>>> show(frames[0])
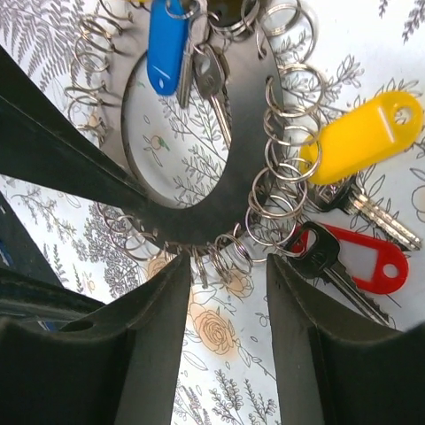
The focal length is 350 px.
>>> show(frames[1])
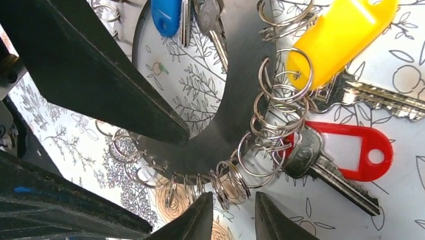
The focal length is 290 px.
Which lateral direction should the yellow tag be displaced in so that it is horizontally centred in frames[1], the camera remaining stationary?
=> left
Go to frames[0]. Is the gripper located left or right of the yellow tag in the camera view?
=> left
